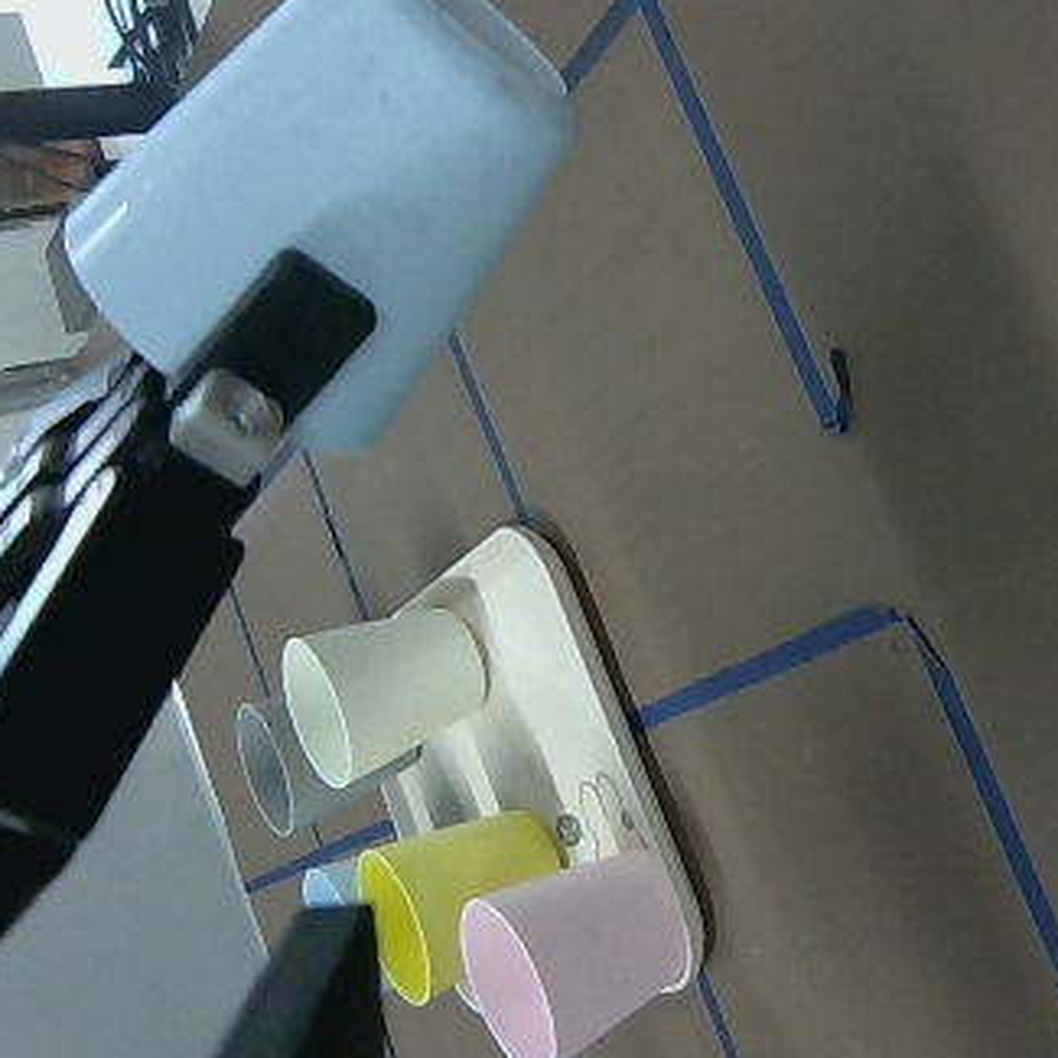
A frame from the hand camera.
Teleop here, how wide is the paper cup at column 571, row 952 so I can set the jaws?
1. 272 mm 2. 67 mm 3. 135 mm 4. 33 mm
2

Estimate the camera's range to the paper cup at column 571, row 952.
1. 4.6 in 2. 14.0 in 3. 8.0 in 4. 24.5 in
4

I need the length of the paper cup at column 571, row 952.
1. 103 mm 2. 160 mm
1

